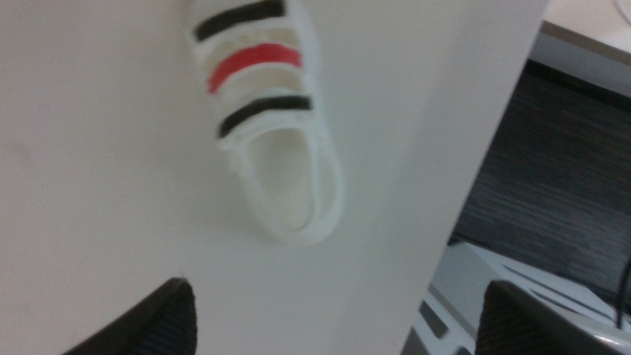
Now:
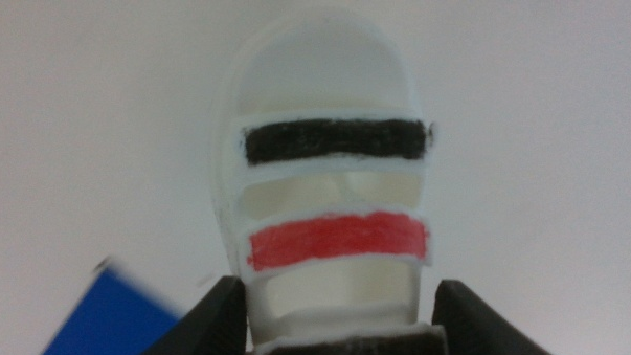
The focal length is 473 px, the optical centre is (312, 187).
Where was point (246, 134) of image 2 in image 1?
moved
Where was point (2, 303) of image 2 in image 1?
out of view
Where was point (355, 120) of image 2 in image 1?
moved
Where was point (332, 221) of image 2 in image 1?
moved
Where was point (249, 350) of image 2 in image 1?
moved
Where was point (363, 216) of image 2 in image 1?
moved
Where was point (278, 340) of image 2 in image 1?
moved
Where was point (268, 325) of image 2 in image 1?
moved
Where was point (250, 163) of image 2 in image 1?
moved
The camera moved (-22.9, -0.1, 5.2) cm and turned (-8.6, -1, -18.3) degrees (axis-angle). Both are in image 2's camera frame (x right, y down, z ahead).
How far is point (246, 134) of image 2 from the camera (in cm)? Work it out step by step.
Same point in image 1: it moved, so can't triangulate
Depth by eye ≈ 10.6 cm
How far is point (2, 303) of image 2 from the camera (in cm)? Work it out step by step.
Same point in image 1: out of view, so can't triangulate
Depth by eye ≈ 25.6 cm
